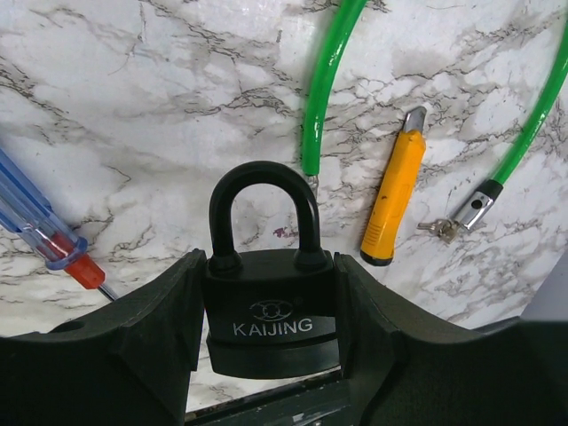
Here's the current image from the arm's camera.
[request] What's the camera depth reading for point 352,130?
[reply] around 25.9 cm
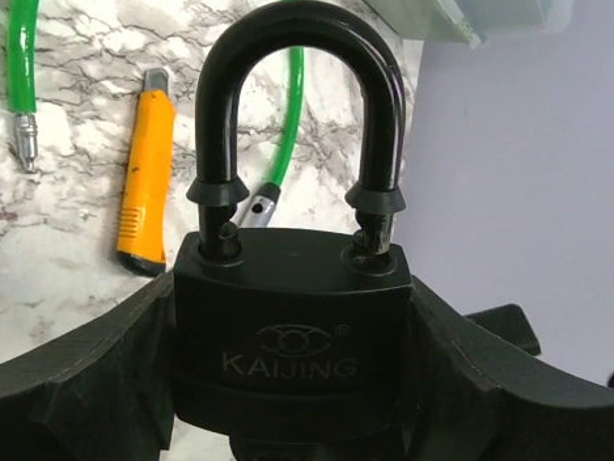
[request] What's the camera depth reading for point 17,160?
[reply] around 28.3 cm
